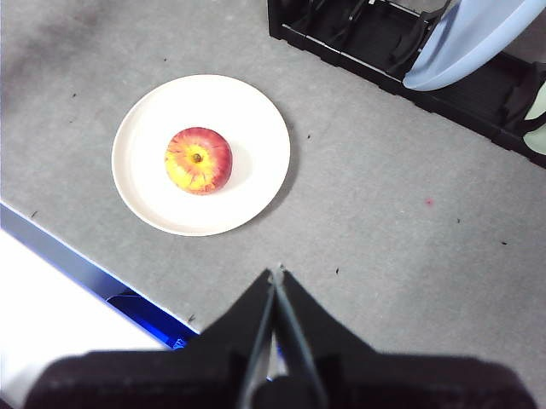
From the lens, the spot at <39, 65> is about 501 mm away.
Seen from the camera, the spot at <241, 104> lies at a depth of 475 mm.
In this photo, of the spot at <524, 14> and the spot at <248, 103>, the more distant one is the spot at <248, 103>.
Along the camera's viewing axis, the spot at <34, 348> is 393 mm out.
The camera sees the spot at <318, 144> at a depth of 464 mm.
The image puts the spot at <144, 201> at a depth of 432 mm.
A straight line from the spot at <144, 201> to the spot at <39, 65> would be 249 mm long.
